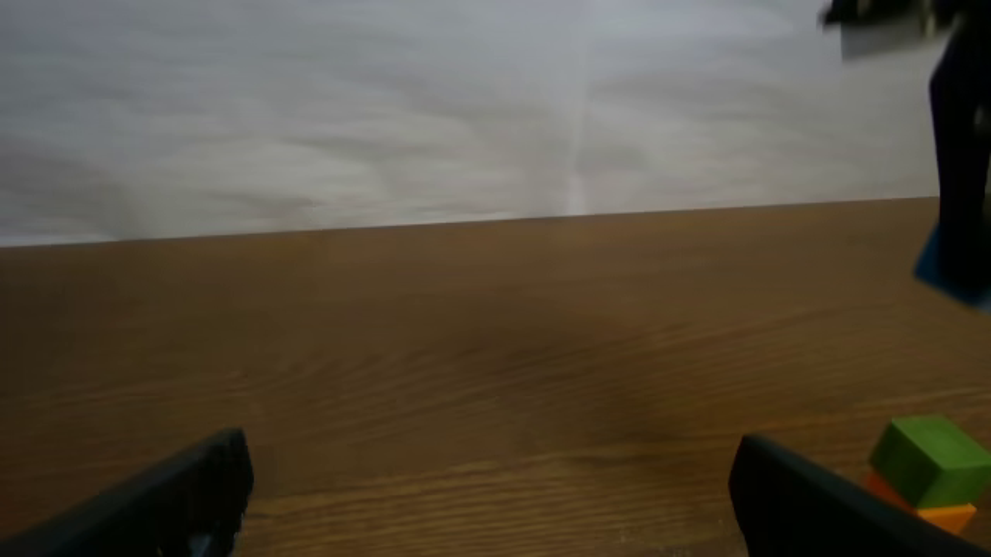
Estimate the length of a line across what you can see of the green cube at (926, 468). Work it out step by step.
Physical size ~ 3.9 cm
Edges: (904, 497), (959, 428)
Size in the image = sqrt((959 - 904)**2 + (497 - 428)**2) = 88 px
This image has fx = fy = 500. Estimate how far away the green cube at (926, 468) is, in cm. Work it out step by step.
Distance from the camera = focal length * physical size / size in the image = 500 * 3.9 / 88 = 22.2 cm
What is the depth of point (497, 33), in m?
0.553
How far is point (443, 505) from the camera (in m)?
0.292
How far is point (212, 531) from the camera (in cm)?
8.8
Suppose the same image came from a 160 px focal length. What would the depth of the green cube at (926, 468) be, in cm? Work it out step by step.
Distance from the camera = focal length * physical size / size in the image = 160 * 3.9 / 88 = 7.1 cm
